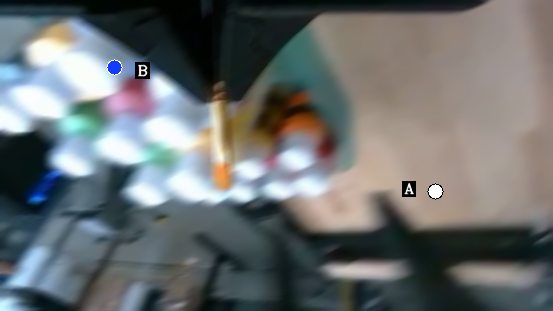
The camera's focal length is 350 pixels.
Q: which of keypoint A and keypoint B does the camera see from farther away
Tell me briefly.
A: Keypoint A.
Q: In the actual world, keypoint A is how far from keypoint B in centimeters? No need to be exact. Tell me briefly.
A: Estimated: 40 centimetres.
